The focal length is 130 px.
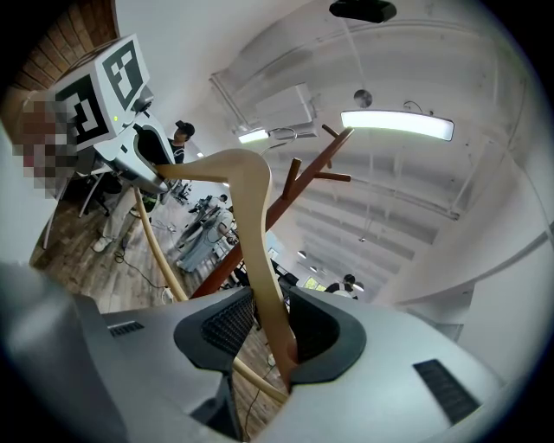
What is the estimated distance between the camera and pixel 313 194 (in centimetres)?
408.3

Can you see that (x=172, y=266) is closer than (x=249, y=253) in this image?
No

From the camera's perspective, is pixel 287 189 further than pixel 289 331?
Yes

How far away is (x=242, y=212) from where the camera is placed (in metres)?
0.11

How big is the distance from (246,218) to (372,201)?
3.51 meters

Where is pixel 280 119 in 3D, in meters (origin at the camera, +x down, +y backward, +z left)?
(-1.448, -1.600, -0.065)

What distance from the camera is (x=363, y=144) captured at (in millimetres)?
1740

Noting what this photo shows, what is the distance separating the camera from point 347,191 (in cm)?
305.7

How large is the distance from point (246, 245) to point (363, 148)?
100.60 inches

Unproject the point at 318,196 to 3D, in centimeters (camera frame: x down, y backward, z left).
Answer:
(-76.5, -402.0, -135.9)

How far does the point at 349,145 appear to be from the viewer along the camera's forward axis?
75.97 inches

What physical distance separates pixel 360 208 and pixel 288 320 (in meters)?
3.85

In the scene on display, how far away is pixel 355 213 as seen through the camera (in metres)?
3.34

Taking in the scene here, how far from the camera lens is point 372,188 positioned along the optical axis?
2.13 m

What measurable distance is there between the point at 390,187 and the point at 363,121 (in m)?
1.55

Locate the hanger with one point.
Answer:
[252, 208]

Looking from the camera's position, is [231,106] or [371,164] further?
[231,106]

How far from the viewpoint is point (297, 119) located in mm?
1456
